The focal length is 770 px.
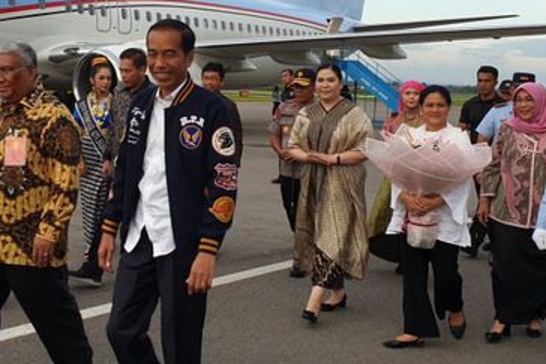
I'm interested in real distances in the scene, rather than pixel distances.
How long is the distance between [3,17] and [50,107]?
13253 millimetres

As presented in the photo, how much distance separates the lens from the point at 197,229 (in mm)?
3022

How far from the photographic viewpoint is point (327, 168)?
522 cm

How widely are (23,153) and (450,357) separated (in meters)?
2.76

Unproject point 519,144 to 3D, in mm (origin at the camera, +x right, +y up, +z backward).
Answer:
(1578, 248, -5155)

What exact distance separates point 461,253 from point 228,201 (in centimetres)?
504

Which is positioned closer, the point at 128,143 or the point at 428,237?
the point at 128,143

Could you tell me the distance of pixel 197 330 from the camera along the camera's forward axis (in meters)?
3.09

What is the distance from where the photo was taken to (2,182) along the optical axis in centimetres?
338

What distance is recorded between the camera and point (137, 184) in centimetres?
307

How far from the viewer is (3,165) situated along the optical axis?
3373 mm

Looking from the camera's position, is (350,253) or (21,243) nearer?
(21,243)

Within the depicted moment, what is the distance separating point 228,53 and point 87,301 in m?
13.1

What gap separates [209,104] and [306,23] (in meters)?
22.4

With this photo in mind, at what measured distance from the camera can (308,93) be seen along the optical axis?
6.22m

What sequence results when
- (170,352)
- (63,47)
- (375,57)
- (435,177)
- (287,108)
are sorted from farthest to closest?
(375,57)
(63,47)
(287,108)
(435,177)
(170,352)

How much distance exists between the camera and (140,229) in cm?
306

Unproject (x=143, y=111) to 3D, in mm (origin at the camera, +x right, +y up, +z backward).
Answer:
(-523, 284, -3046)

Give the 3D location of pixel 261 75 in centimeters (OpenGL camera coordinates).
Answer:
(-36, 321, -2308)

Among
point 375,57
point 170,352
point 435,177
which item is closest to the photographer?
point 170,352

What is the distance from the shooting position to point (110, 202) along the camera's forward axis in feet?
10.4

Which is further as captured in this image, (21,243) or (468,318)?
(468,318)

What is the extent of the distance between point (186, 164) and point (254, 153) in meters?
12.1
